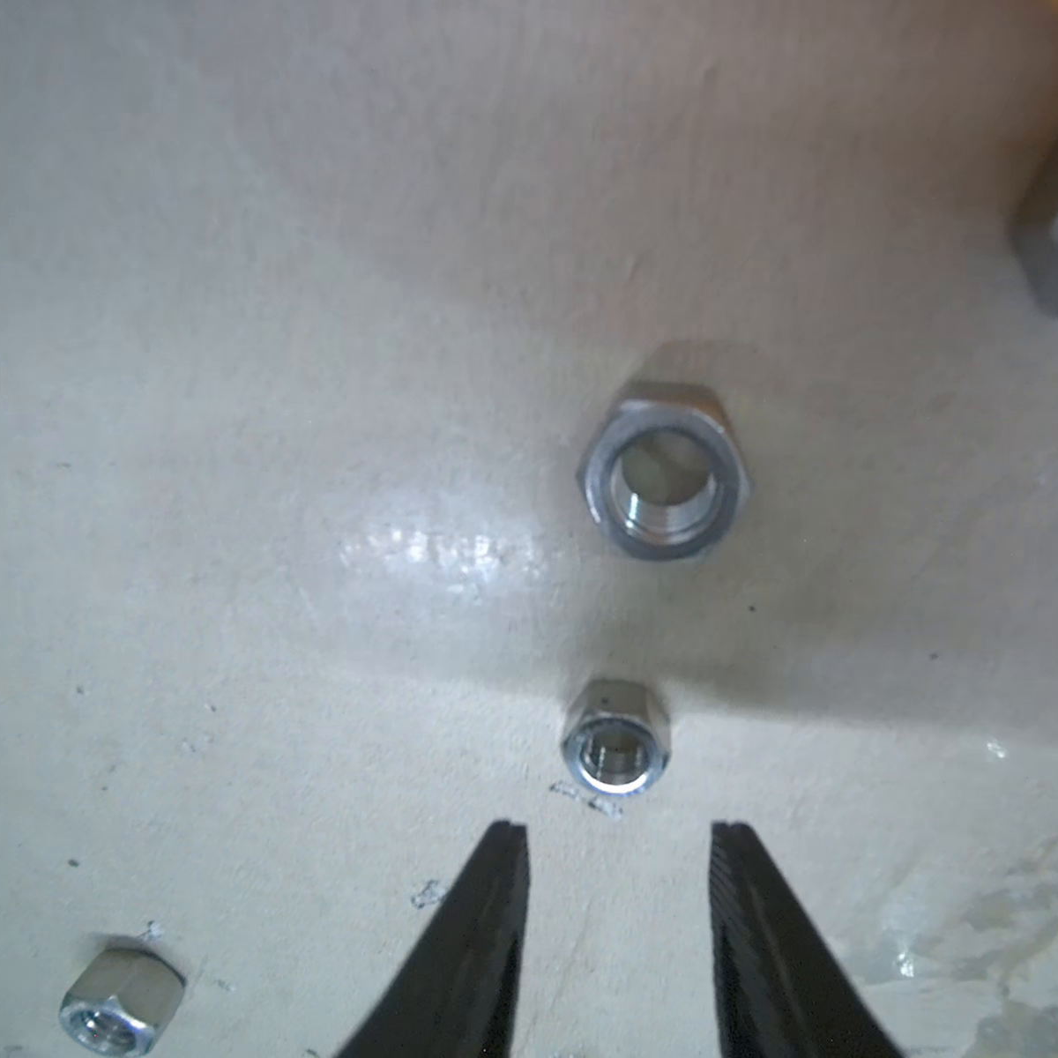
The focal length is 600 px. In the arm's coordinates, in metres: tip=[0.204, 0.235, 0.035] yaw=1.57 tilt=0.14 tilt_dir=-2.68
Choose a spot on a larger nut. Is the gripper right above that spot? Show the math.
Larger nut: pixel (664, 480)
Spot straight below the gripper: (628, 775)
Offset right in the image ~ 0.005 m
Offset up in the image ~ 0.052 m
Image right, in the arm's axes = (cos(yaw), sin(yaw)) = (cos(1.57), sin(1.57)) = (0.001, 1.000)
Image up, in the arm's axes = (-sin(yaw), cos(yaw)) = (-1.000, 0.001)
Move = offset right * image right + offset up * image up = 0.005 * (0.001, 1.000) + 0.052 * (-1.000, 0.001) = (-0.052, 0.005) m
Goal = tip + move = (0.204, 0.235) + (-0.052, 0.005) = (0.152, 0.240) m
Length of the move = sqrt((-0.052)**2 + 0.005**2) = 0.052 m
Lined up (within 0.02 m)? 0.052 >= 0.02, so no
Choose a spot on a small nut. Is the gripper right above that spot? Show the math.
Small nut: pixel (615, 748)
Spot straight below the gripper: (628, 775)
Offset right in the image ~ -0.003 m
Offset up in the image ~ 0.004 m
Image right, in the arm's axes = (cos(yaw), sin(yaw)) = (cos(1.57), sin(1.57)) = (0.001, 1.000)
Image up, in the arm's axes = (-sin(yaw), cos(yaw)) = (-1.000, 0.001)
Move = offset right * image right + offset up * image up = -0.003 * (0.001, 1.000) + 0.004 * (-1.000, 0.001) = (-0.004, -0.003) m
Goal = tip + move = (0.204, 0.235) + (-0.004, -0.003) = (0.200, 0.232) m
Length of the move = sqrt((-0.004)**2 + (-0.003)**2) = 0.005 m
Lined up (within 0.02 m)? 0.005 < 0.02, so yes
